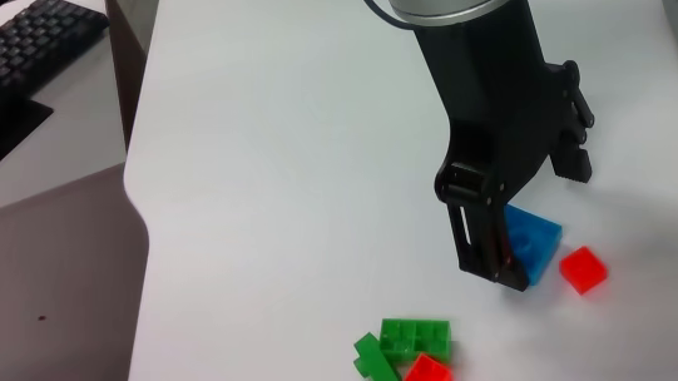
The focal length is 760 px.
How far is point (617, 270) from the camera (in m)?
0.358
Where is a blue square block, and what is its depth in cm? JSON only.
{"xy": [535, 236], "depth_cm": 36.9}
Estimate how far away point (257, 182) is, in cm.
43.8
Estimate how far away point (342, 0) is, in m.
0.544
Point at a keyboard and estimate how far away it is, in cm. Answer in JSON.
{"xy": [52, 33], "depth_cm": 89.7}
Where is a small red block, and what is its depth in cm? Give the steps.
Pixel: (583, 268)
Opposite edges: (571, 254), (594, 285)
Apparent span = √((594 - 571)² + (285 - 254)²) = 39 px
Actual span ≈ 1.7 cm
Distance from the camera = focal length × actual span / apparent span = 760 × 1.7 / 39 = 33.1 cm
